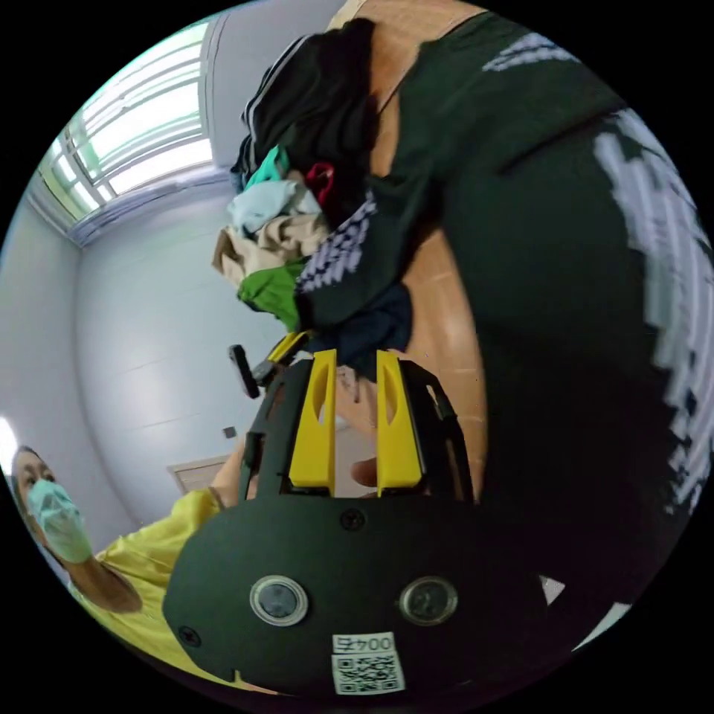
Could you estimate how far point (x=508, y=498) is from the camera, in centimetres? 19.2 cm
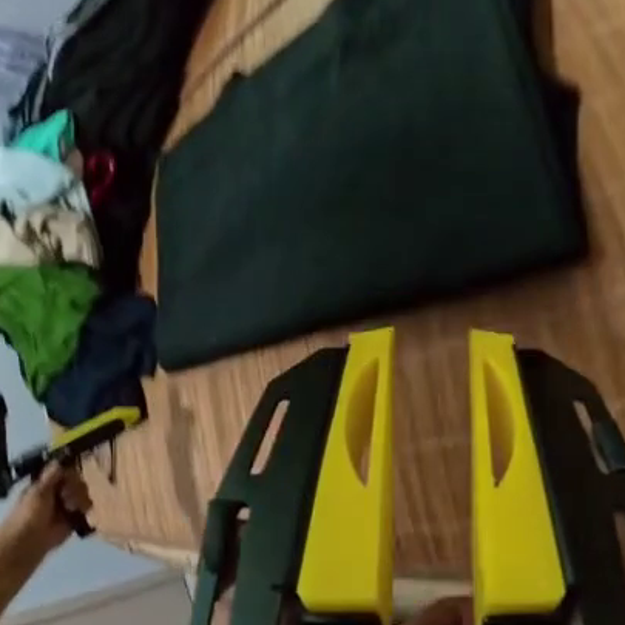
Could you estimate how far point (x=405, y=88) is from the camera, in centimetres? 32.0 cm
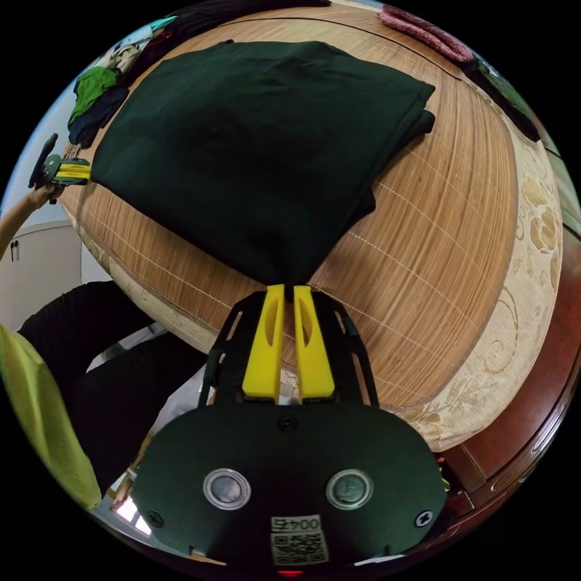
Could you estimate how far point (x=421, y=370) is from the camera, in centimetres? 17.9 cm
